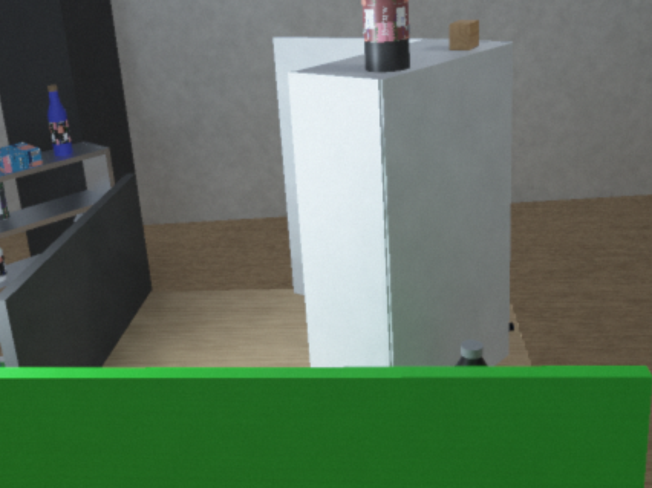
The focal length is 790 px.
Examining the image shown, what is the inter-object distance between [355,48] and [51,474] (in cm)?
87.0

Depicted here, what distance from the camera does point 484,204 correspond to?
1229 millimetres

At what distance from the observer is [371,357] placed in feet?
3.778

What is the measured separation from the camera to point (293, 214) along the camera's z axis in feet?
5.229

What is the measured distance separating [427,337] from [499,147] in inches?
12.35

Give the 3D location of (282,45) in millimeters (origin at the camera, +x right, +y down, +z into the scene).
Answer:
(-82, -375, 1462)

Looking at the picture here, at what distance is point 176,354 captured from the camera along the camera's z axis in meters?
1.456

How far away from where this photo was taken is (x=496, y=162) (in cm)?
123.1

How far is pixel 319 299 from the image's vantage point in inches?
46.80

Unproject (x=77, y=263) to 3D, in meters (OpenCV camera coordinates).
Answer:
(-0.423, 0.034, 1.320)

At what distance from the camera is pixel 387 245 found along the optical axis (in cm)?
106.4

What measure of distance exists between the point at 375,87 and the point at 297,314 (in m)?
0.693

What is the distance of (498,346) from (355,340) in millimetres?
316

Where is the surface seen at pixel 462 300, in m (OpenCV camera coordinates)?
(0.211, 0.087, 1.240)

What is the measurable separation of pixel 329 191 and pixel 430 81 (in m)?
0.204

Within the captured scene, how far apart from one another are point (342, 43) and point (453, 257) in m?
0.455

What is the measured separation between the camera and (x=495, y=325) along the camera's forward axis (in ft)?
4.378

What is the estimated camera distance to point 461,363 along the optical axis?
3.640 feet
